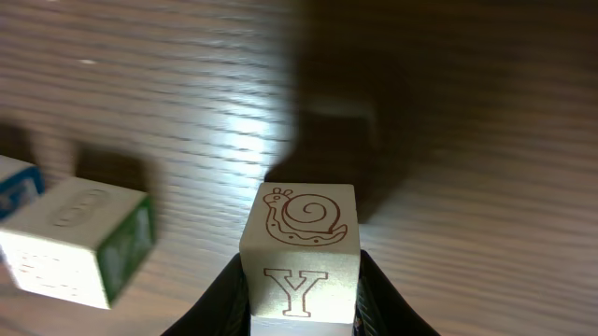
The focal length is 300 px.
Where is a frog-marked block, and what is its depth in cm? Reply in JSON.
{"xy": [78, 238], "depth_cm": 8.9}
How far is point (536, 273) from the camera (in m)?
0.104
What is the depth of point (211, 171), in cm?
10.1
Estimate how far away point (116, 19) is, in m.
0.080
